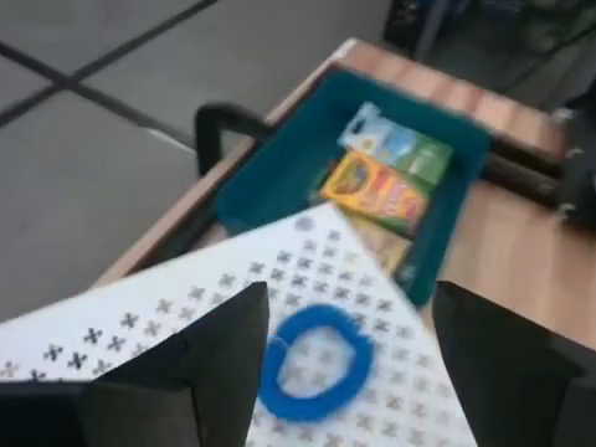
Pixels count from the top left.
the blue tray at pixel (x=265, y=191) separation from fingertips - 28.6cm.
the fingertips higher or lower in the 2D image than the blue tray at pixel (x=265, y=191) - Lower.
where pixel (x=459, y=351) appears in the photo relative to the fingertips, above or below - Below.
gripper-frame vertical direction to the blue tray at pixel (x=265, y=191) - Down.
